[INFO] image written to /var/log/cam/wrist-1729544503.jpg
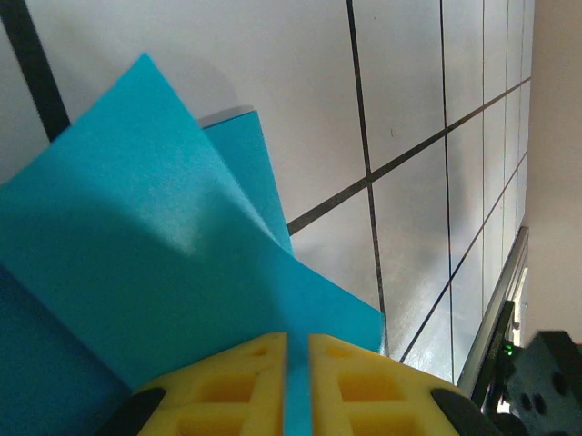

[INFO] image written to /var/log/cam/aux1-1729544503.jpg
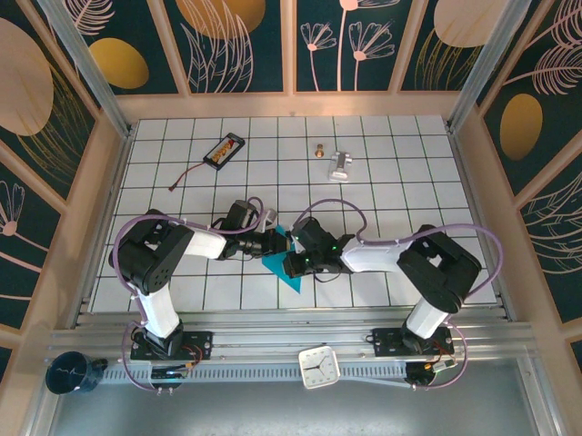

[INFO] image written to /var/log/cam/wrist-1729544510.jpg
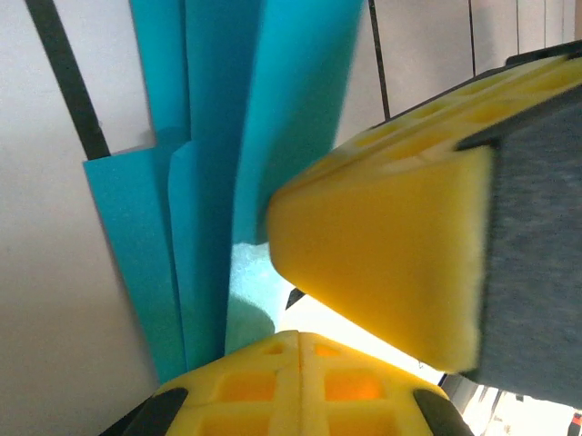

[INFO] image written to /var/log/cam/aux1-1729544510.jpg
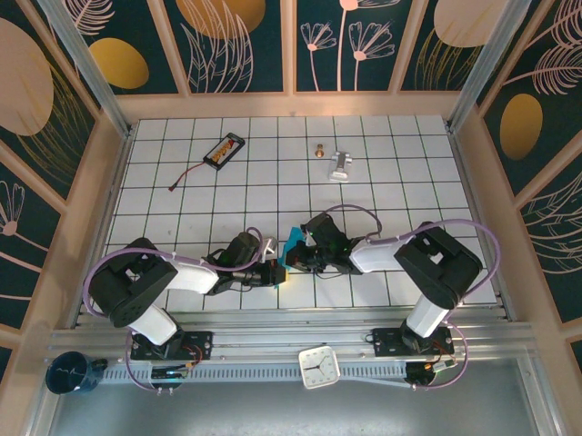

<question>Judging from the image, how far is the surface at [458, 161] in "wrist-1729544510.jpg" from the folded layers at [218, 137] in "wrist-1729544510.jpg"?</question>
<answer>4.5 cm</answer>
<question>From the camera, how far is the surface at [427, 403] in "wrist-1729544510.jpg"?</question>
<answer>6.0 cm</answer>
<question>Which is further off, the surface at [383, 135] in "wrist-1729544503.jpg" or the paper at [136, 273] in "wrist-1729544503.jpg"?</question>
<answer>the surface at [383, 135] in "wrist-1729544503.jpg"</answer>
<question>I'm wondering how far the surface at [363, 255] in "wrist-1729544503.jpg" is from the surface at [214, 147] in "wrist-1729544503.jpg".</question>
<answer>8.6 cm</answer>
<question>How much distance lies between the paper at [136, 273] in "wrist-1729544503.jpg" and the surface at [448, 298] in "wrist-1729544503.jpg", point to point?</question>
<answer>23.0 cm</answer>
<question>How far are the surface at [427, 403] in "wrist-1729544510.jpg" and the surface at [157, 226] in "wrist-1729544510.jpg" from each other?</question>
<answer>5.7 cm</answer>
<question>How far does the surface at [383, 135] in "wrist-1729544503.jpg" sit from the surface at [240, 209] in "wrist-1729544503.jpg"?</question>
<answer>9.0 cm</answer>
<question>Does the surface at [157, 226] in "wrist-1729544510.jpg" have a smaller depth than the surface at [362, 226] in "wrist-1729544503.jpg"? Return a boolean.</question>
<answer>true</answer>
